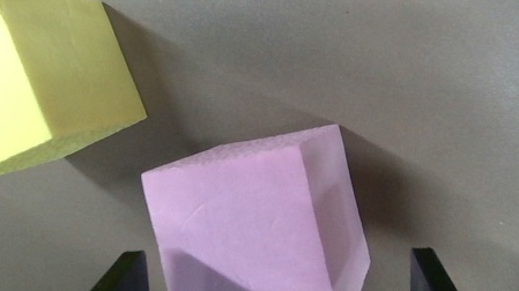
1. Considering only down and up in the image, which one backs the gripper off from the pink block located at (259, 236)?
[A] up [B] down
B
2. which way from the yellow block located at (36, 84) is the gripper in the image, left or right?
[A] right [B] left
A
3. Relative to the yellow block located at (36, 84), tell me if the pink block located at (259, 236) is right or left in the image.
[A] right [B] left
A
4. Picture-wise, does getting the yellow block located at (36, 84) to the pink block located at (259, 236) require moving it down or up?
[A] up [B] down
B
